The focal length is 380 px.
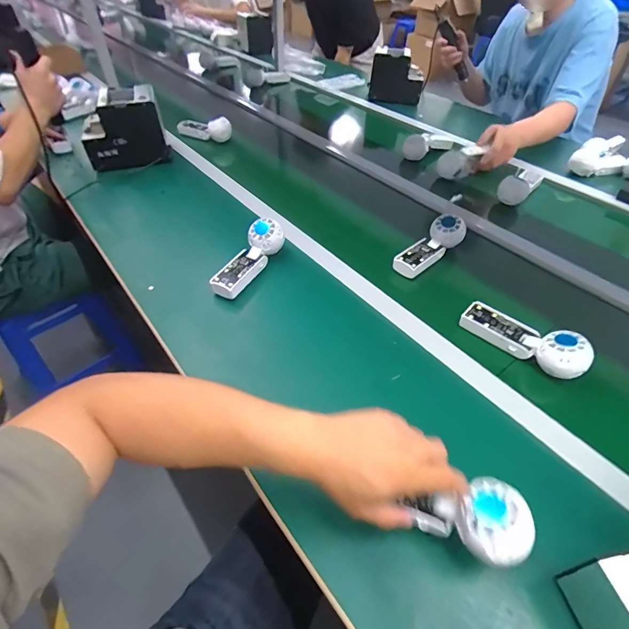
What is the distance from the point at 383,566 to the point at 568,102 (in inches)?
48.30

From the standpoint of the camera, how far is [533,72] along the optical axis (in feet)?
4.03

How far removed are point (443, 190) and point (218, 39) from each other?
160.0 centimetres

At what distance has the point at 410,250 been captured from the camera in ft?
2.30

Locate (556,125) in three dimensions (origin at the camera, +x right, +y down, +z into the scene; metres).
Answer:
(0.670, -0.522, 1.056)

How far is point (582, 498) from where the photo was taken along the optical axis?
42.7cm

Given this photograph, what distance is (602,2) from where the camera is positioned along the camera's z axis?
1020 millimetres

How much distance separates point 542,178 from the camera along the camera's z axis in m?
0.94

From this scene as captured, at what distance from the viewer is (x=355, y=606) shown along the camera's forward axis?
1.159 ft

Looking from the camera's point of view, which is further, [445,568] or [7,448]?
[445,568]

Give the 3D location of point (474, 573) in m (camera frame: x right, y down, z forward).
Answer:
(0.153, 0.247, 0.365)

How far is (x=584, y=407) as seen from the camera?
88.6 centimetres

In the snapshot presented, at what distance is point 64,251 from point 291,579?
887 mm

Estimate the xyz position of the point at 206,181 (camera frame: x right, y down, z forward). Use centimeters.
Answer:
(-28.7, -35.4, 101.4)

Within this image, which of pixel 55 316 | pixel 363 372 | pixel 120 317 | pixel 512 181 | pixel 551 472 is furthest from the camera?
pixel 120 317

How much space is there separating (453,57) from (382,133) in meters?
0.32

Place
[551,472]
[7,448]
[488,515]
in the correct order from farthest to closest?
[551,472], [488,515], [7,448]

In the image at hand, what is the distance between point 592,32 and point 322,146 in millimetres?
1196

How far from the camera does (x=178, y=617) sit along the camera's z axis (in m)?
0.49

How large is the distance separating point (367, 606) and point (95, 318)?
1368 mm

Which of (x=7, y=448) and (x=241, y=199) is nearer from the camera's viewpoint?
(x=7, y=448)

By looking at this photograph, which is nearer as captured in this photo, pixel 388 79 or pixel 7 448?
pixel 7 448

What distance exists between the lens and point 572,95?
1046 mm
